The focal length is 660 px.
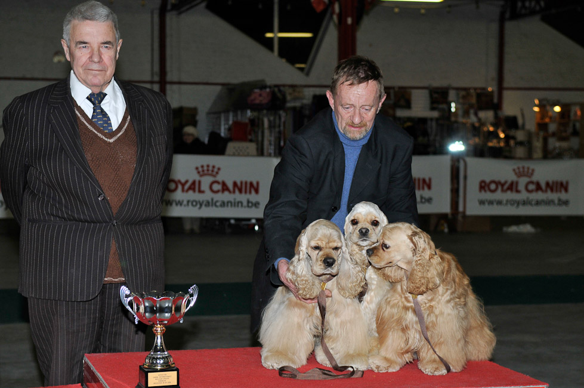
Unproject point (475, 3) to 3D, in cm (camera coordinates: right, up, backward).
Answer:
(432, 450, -1562)

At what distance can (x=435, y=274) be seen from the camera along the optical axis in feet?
6.36

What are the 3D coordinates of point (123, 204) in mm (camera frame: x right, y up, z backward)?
(-550, -34, -2162)

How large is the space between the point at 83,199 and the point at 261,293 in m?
0.71

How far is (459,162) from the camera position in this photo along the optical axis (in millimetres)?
9695

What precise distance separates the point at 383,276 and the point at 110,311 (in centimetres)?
95

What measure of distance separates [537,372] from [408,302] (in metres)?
2.60

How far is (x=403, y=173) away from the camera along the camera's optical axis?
7.37ft

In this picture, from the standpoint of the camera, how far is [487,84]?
16.0 m

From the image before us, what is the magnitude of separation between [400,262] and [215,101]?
41.4 feet

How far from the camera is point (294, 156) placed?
2.22 m

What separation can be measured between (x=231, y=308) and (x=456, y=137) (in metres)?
8.66

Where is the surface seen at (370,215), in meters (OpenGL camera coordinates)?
(0.24, -0.06, -2.02)

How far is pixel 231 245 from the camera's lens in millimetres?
9141

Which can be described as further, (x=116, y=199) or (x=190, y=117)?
(x=190, y=117)

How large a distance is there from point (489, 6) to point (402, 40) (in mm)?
2347

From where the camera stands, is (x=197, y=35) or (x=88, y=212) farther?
(x=197, y=35)

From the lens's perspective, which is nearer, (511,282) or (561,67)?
(511,282)

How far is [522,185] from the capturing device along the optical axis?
8.98m

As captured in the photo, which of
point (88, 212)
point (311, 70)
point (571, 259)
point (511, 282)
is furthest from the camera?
point (311, 70)

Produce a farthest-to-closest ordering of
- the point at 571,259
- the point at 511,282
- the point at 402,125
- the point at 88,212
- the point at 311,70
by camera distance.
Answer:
the point at 311,70 > the point at 402,125 > the point at 571,259 > the point at 511,282 > the point at 88,212

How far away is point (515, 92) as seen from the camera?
52.7 ft

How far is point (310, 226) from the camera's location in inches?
76.6
